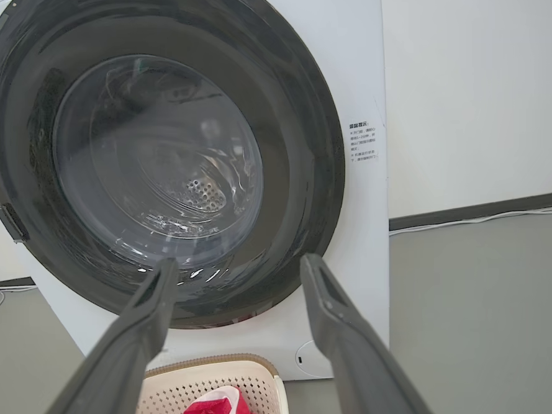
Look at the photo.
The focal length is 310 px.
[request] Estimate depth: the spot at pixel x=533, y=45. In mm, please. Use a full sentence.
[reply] Seen from the camera, the spot at pixel x=533, y=45 lies at a depth of 808 mm.
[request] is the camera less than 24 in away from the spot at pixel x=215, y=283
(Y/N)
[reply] Y
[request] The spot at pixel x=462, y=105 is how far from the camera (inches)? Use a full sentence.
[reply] In this image, the depth of the spot at pixel x=462, y=105 is roughly 34.4 in.
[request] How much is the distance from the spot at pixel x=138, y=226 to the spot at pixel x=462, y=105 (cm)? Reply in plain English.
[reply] Straight-line distance, the spot at pixel x=138, y=226 to the spot at pixel x=462, y=105: 85.2 cm.
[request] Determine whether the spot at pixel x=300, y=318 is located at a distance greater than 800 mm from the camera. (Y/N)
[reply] N
